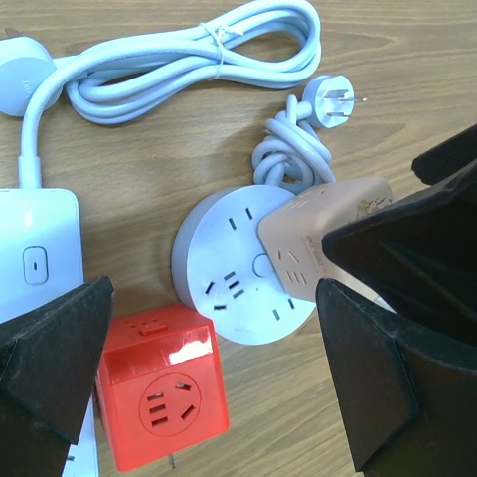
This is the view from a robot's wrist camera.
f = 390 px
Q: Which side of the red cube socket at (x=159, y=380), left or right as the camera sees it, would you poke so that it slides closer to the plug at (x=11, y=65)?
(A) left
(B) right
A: B
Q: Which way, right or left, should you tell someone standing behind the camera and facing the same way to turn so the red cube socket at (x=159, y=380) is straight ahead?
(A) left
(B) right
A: A
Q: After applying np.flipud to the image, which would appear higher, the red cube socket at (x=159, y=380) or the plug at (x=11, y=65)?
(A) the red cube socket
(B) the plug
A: A
